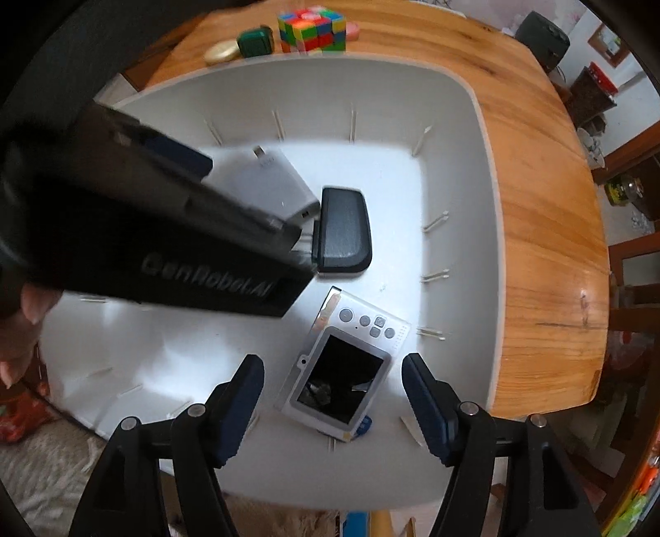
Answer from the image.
The camera sees pixel column 237, row 433 at a depth of 8 cm.
Of pixel column 215, row 89 and pixel column 245, row 145, the more distant from the viewpoint is pixel column 245, row 145.
In the comparison between pixel column 451, row 297 and pixel column 205, row 340, the closer to the camera is pixel column 451, row 297.
